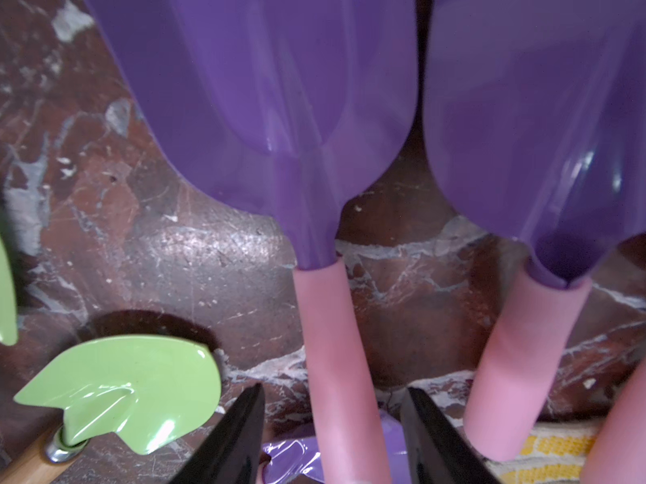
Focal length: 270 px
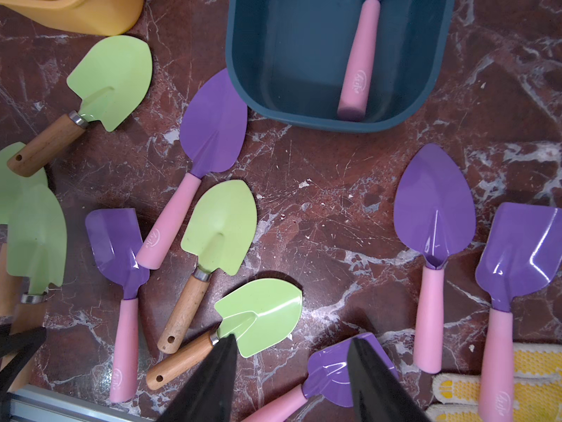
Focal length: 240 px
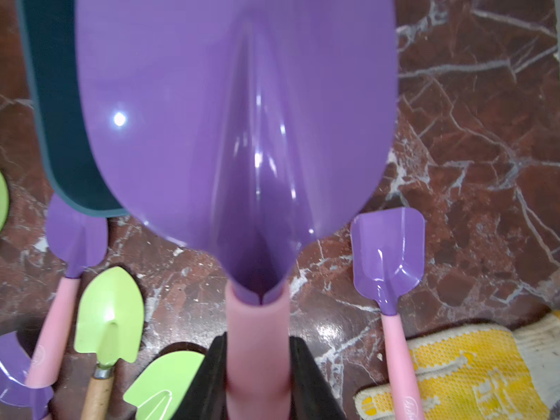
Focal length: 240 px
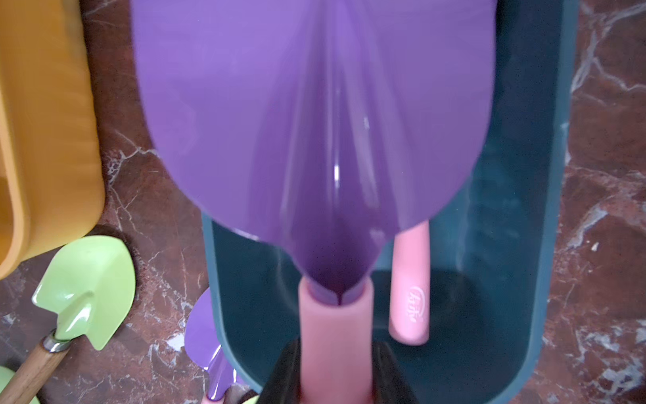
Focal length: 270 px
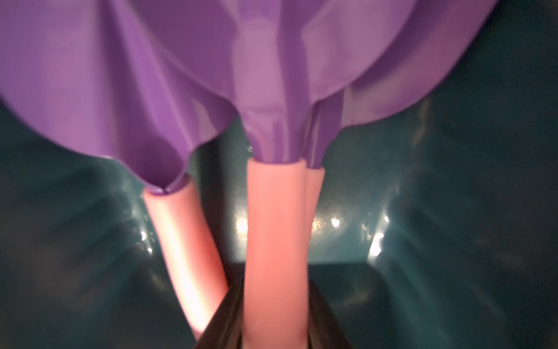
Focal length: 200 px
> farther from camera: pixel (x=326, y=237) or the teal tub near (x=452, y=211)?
Probably pixel (x=326, y=237).
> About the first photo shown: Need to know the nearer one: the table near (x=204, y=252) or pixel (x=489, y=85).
Looks like pixel (x=489, y=85).
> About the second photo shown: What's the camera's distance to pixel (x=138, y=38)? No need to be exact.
Its depth is about 11 in.
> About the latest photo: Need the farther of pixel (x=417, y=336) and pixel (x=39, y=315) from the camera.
Pixel (x=417, y=336), it's more distant.
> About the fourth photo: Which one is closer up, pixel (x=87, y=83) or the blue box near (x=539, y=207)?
Pretty sure it's the blue box near (x=539, y=207).
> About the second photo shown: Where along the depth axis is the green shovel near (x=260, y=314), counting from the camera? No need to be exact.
11 in from the camera.
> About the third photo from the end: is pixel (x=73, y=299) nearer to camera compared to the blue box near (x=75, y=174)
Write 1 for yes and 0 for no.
0
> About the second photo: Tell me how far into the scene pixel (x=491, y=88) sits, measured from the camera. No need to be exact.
9 in from the camera.
